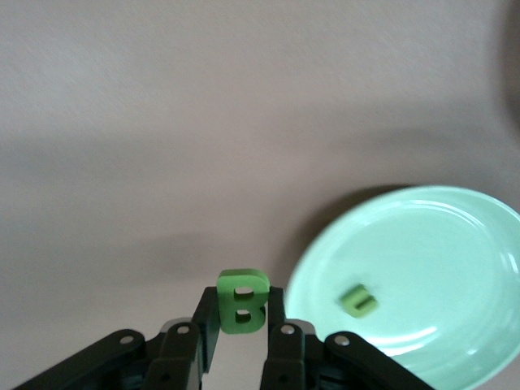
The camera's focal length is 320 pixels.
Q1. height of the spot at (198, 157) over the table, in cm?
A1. 0 cm

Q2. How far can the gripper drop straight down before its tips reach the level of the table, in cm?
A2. 9 cm

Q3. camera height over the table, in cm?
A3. 22 cm

